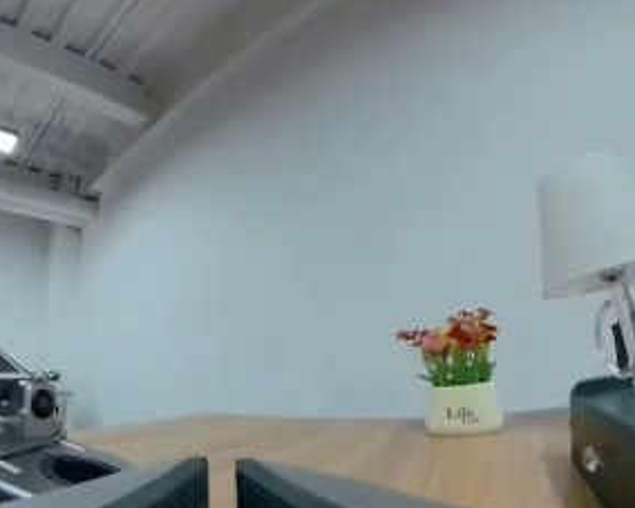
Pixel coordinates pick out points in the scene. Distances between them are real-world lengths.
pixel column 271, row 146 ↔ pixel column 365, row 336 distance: 1.0 m
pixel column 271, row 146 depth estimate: 1.6 m
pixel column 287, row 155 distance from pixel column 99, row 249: 2.0 m
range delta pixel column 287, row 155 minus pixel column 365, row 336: 0.3 m
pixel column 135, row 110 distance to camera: 2.1 m
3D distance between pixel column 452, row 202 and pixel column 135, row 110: 2.1 m
